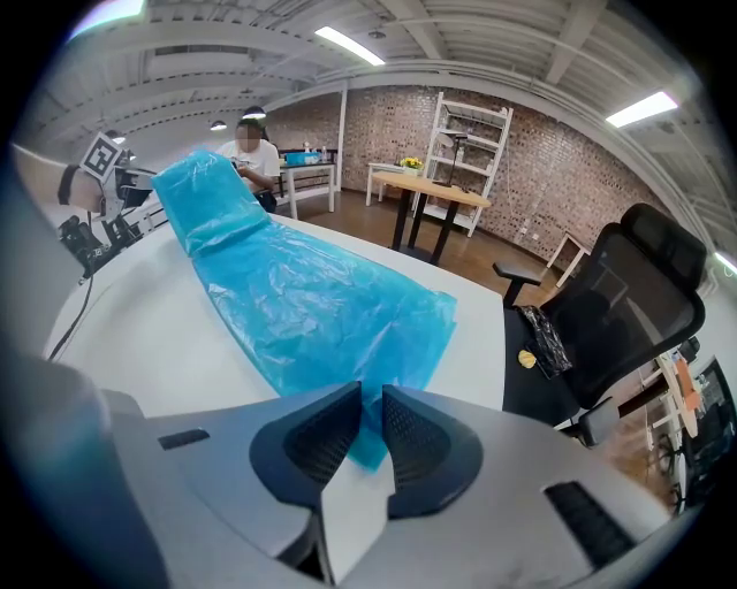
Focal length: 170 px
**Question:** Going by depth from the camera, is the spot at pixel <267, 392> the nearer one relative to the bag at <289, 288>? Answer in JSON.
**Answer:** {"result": true}

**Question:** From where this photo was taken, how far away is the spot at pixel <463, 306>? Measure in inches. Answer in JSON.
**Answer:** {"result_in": 6.9}

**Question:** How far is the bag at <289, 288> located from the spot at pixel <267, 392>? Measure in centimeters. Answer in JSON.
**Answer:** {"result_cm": 9.2}

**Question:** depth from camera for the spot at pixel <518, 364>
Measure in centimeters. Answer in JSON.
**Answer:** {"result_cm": 47.4}

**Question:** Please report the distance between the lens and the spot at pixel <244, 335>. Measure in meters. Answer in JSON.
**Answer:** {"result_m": 0.127}

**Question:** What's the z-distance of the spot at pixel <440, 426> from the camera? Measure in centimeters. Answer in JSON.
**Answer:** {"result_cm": 5.7}

